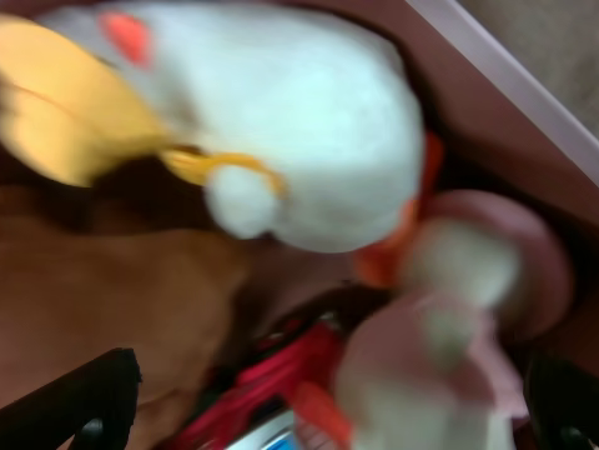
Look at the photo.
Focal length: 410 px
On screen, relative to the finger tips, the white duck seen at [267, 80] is higher.
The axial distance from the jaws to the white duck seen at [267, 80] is 4.9cm.
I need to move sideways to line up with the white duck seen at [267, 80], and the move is 1.8cm to the left.
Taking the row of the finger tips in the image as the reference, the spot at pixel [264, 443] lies below it.
